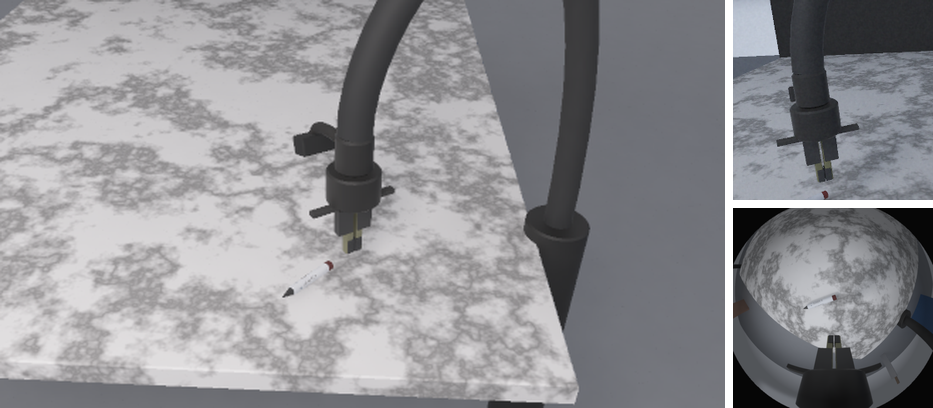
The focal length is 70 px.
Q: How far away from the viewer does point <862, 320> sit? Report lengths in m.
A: 0.182
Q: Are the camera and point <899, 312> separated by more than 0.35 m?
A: Nope.
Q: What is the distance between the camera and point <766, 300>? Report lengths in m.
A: 0.160
